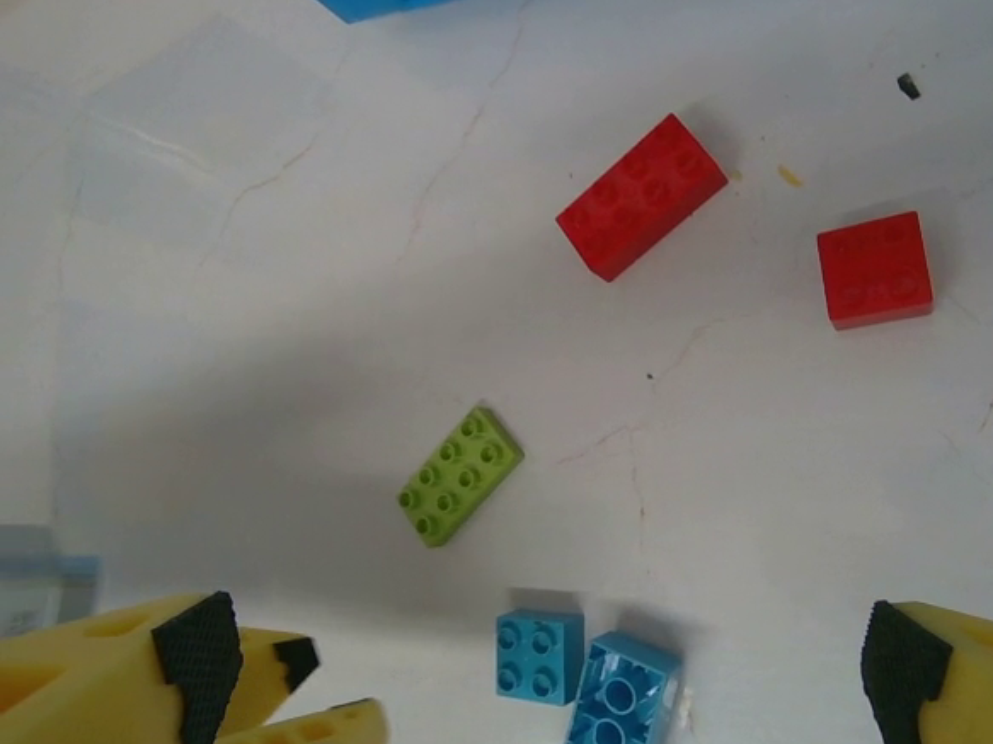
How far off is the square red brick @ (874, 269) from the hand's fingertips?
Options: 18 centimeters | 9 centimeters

18 centimeters

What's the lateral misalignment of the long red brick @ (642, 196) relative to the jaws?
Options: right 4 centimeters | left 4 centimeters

right 4 centimeters

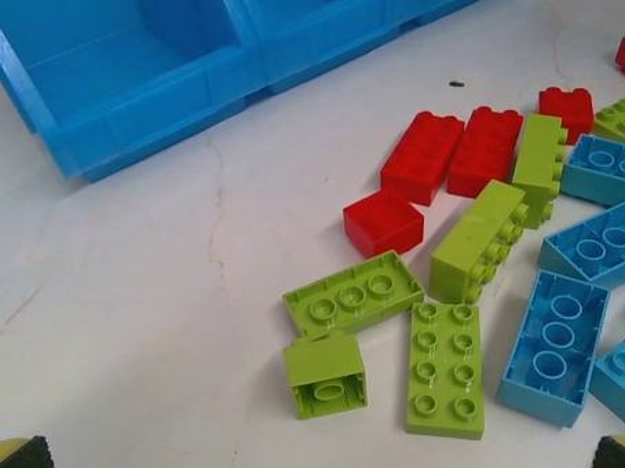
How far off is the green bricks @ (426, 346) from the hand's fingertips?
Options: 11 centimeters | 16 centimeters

16 centimeters

